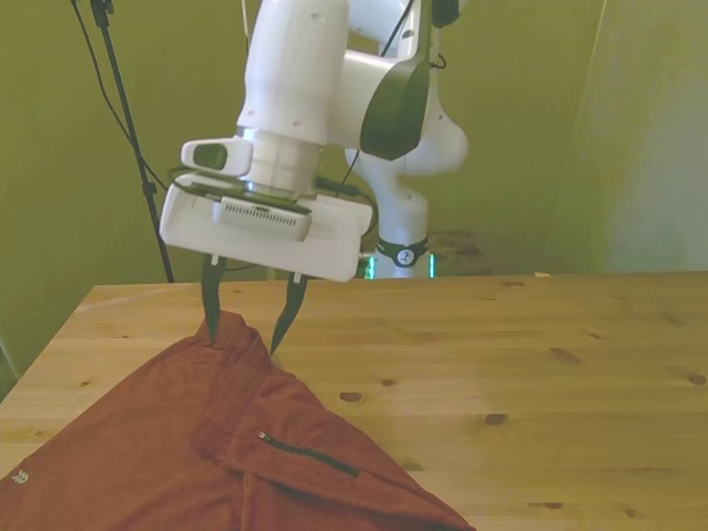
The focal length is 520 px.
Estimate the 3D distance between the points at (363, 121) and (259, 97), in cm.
11.5
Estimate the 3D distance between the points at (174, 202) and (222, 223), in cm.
4.9
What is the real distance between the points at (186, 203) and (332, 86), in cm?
17.5
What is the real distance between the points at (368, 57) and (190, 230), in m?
0.249
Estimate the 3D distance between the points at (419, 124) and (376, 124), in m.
0.044
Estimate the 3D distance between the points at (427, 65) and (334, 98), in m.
0.133
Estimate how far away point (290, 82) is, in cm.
44.0
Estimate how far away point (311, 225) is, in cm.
50.8
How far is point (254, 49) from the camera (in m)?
0.448
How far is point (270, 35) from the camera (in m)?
0.434
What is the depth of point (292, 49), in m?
0.432
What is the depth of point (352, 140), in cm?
53.9
